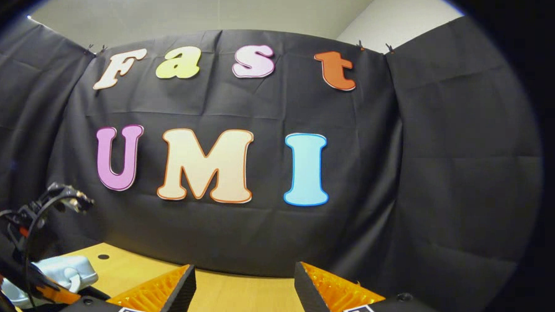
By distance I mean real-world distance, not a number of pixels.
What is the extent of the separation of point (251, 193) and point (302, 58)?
760mm

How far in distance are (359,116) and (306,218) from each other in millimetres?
546

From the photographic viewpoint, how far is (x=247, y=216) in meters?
0.677

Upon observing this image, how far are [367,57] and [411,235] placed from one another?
3.433ft

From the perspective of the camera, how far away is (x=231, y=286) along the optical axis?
54.5cm

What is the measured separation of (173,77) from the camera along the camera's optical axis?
766 millimetres

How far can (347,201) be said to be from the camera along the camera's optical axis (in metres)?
0.729

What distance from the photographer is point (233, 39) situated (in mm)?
865

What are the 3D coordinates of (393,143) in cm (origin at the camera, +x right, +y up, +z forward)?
(54.5, 7.9, 82.1)

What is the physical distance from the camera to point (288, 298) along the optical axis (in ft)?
1.653

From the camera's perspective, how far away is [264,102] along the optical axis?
788mm

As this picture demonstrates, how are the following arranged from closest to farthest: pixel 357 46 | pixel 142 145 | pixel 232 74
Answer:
pixel 142 145 < pixel 232 74 < pixel 357 46

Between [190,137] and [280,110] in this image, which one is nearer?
[190,137]

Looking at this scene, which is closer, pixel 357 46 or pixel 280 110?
pixel 280 110

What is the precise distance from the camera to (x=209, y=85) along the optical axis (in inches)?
30.71

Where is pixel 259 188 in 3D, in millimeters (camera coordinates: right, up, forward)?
(-64, -134, 706)

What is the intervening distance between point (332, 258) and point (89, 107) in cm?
145.6

